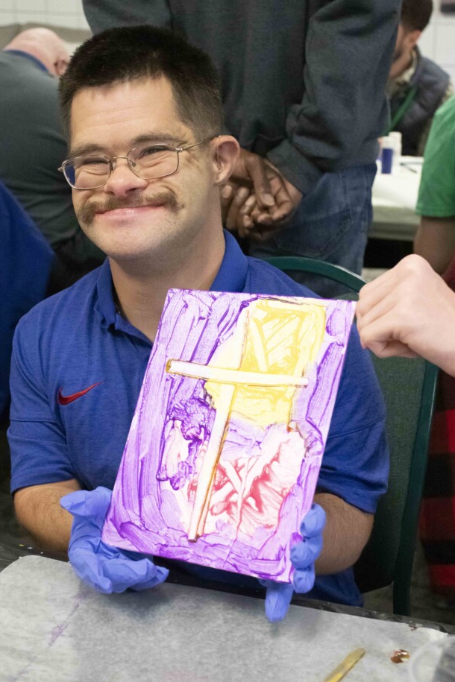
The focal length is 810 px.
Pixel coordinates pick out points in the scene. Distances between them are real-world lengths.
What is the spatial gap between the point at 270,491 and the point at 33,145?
1.90m

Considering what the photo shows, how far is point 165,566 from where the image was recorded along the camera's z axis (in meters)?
1.09

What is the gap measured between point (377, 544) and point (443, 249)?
3.78ft

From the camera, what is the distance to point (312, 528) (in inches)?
30.9

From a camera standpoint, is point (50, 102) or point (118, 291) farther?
point (50, 102)

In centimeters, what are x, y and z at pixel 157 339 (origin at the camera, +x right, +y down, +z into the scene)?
(-8, 0, 95)

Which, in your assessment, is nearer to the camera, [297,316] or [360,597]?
[297,316]

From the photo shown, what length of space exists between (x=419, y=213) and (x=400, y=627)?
4.86 ft

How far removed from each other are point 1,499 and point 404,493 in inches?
66.2

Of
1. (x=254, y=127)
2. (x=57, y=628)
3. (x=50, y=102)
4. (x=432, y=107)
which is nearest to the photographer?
(x=57, y=628)

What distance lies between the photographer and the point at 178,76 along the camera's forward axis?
46.1 inches

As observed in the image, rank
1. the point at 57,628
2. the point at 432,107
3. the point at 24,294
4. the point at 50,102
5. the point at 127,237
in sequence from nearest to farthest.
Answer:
the point at 57,628 < the point at 127,237 < the point at 24,294 < the point at 50,102 < the point at 432,107

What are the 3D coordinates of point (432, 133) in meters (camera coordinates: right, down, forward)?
(0.51, -0.52, 2.00)

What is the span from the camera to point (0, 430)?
8.00 feet

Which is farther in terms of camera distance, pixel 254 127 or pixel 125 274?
pixel 254 127

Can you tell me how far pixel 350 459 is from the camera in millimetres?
1057

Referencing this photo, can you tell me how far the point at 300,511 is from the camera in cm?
80

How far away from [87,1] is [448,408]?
3.66 ft

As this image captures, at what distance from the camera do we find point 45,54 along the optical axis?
2.91m

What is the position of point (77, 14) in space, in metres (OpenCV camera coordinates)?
(-1.02, -2.24, 5.51)

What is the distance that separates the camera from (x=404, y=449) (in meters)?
1.18

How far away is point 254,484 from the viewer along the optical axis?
0.82m

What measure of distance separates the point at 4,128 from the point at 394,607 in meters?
1.84
